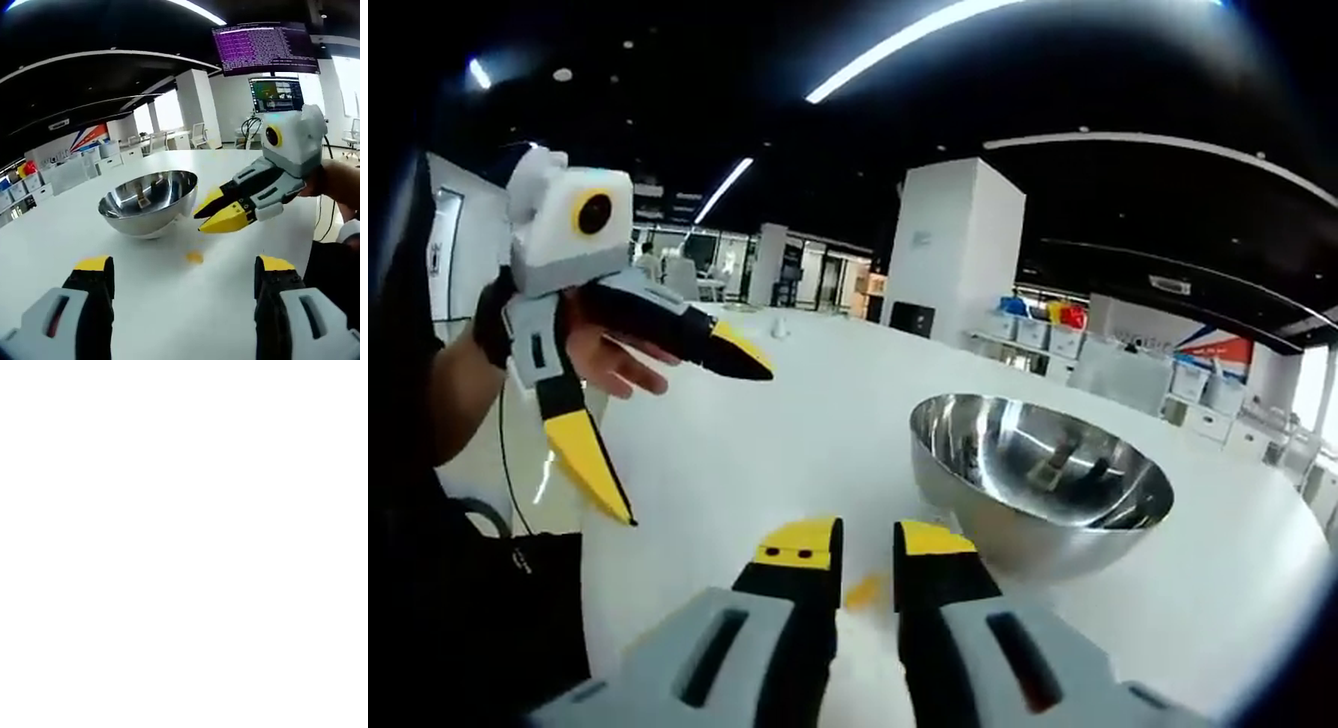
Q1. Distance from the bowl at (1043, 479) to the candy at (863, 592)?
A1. 164 mm

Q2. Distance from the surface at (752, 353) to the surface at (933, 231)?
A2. 3300 mm

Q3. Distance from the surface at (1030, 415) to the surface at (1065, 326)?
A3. 2287 mm

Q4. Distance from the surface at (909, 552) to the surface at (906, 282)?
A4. 3444 mm

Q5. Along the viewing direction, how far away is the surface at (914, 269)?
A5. 3281 mm

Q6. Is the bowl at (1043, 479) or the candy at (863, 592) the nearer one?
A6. The candy

